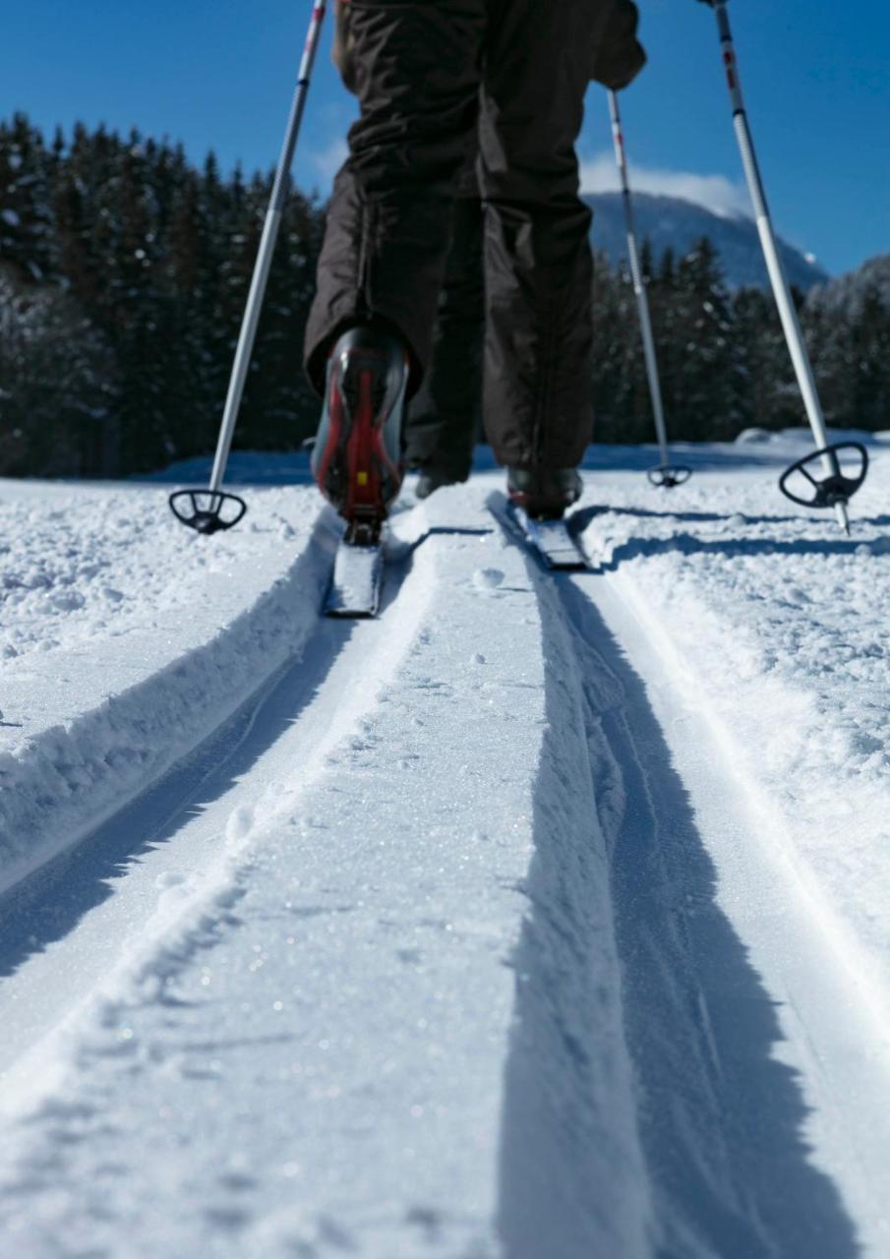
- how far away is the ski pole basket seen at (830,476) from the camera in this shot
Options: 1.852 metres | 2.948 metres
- 1.852 metres
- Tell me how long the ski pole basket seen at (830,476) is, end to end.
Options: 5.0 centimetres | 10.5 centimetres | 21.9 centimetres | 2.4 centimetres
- 10.5 centimetres
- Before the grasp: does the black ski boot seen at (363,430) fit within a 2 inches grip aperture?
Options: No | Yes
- No
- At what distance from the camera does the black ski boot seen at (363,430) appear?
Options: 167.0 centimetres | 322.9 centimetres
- 167.0 centimetres
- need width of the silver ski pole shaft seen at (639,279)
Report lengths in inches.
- 0.6 inches
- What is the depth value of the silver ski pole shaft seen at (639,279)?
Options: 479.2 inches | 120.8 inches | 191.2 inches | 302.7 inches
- 120.8 inches
